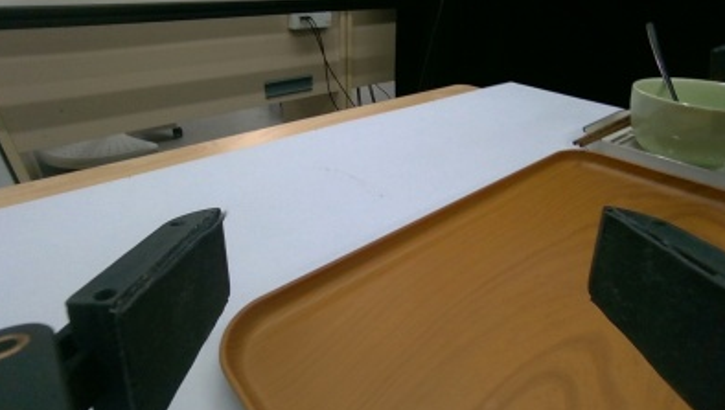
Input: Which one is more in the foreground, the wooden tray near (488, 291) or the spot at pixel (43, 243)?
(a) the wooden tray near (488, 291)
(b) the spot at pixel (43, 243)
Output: a
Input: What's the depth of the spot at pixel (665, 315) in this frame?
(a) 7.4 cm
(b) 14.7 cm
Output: a
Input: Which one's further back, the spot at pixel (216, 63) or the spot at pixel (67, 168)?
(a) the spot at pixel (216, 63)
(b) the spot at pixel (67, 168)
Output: b
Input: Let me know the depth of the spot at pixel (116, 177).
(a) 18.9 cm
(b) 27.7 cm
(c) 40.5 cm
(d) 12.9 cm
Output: c
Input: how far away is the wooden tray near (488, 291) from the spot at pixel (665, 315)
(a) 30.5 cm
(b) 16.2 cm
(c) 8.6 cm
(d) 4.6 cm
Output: b
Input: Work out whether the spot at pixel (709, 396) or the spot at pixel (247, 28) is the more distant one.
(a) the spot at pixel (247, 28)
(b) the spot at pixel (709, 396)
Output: a
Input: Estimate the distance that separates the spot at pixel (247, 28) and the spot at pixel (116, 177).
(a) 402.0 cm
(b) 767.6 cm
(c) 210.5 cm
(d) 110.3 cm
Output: d
